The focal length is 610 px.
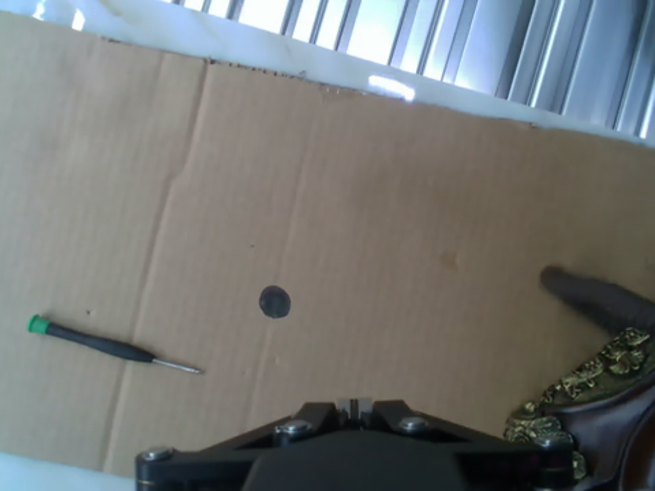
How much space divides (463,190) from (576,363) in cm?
14.0

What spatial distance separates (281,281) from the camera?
423 millimetres

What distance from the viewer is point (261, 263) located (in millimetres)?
424

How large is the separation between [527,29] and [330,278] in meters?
0.227

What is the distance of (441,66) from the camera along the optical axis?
434 mm

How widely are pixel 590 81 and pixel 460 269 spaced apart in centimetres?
16.4

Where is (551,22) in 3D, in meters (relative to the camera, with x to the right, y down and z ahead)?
(0.160, -0.160, 0.432)

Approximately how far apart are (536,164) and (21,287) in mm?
360

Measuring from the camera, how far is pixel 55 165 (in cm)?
43.3

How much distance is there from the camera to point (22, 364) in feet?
1.405

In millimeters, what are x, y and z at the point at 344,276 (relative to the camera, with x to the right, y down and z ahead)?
(12, 21, 421)

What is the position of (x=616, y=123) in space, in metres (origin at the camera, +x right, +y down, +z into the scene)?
(0.204, -0.086, 0.425)

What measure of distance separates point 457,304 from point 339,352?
0.286ft

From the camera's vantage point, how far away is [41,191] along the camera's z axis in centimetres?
43.2

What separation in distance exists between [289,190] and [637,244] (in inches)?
9.53

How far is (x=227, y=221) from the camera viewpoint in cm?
42.7

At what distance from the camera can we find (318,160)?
42.6cm

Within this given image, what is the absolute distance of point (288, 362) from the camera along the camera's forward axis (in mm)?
420
